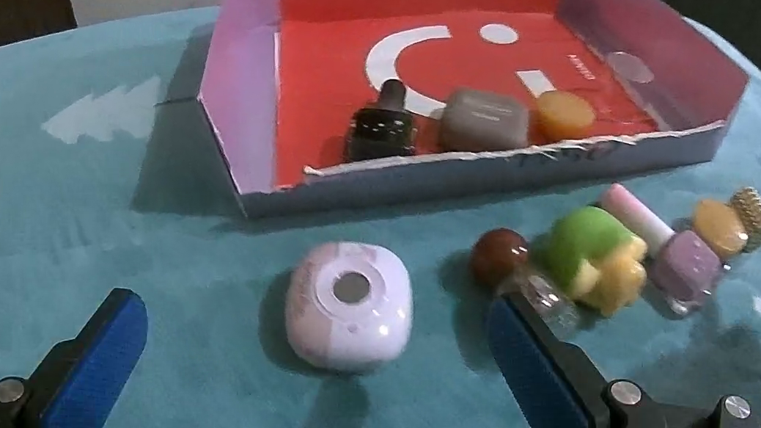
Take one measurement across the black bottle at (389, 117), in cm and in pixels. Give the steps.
Real size ≈ 3.3 cm
Endpoints: (350, 123), (412, 115)
Size in the image = √((412 - 350)² + (123 - 115)²) = 63 px
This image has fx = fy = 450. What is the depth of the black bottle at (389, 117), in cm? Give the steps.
Distance = focal length · real size / size in the image = 450 · 3.3 / 63 = 23.6 cm
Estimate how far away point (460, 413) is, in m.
0.14
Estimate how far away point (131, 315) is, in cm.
10.3
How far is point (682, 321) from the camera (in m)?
0.15
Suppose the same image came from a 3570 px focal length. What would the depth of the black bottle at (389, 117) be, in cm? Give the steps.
Distance = focal length · real size / size in the image = 3570 · 3.3 / 63 = 187.0 cm
